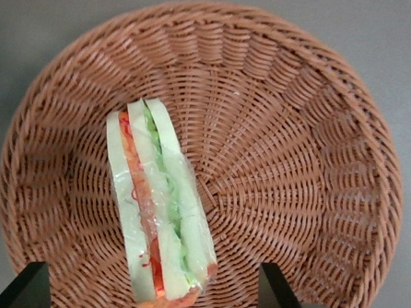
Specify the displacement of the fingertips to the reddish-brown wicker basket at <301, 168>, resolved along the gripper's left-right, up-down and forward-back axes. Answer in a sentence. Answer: The reddish-brown wicker basket at <301, 168> is 107 millimeters to the right, 20 millimeters up and 128 millimeters forward.
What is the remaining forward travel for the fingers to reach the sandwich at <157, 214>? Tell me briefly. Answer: Looks like 50 millimeters.
